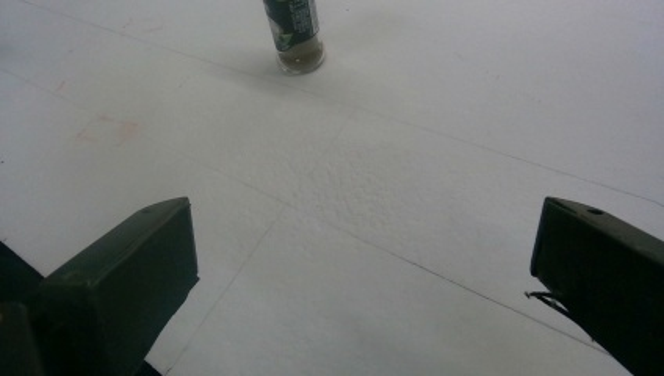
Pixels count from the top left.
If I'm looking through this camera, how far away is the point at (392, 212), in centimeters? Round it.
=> 20 cm
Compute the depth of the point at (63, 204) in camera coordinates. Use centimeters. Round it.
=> 23 cm
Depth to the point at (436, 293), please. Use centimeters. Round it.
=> 17 cm
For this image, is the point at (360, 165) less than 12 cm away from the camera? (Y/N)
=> N
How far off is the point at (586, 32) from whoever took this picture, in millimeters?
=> 269 mm
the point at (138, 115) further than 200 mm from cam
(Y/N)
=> Y
